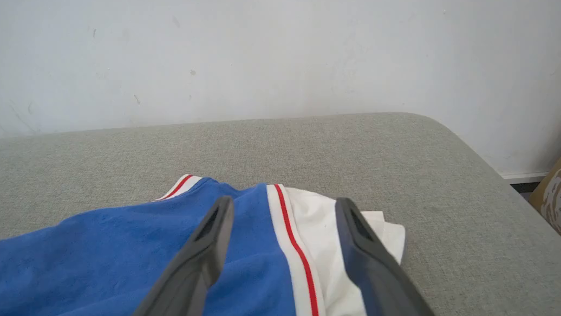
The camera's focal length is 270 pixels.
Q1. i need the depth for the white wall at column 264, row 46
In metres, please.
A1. ~0.491 m

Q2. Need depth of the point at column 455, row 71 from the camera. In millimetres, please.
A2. ~534 mm

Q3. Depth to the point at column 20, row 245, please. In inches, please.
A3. ~8.2 in

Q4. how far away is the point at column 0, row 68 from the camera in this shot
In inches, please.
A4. ~19.2 in

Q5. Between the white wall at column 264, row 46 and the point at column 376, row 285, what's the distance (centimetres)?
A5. ~48.6 cm

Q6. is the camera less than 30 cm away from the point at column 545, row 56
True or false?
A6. false

